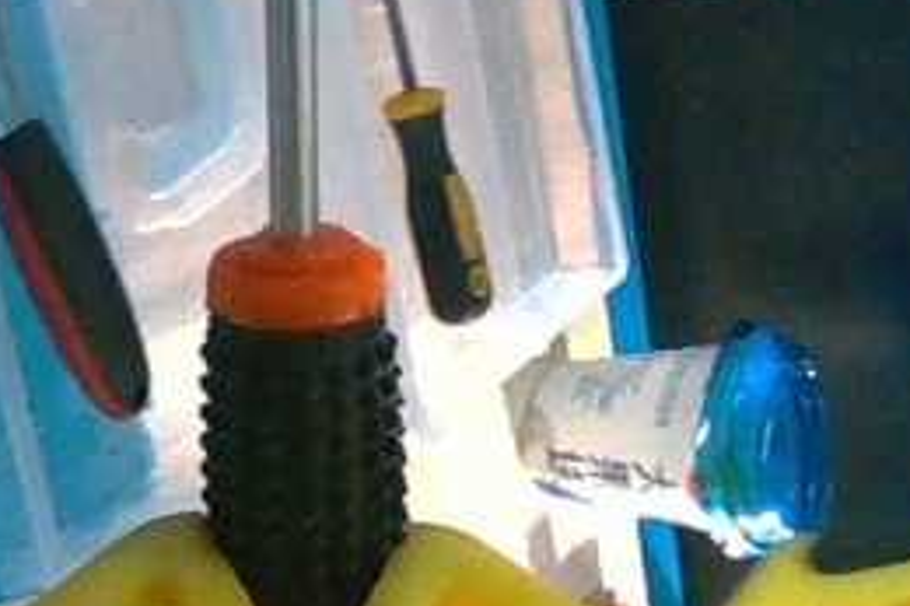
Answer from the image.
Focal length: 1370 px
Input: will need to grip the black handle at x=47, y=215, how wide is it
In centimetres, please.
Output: 1.8
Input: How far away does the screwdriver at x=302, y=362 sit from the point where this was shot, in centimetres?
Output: 8.1
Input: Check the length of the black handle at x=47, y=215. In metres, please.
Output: 0.065
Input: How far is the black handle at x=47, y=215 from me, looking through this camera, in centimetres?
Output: 28.1
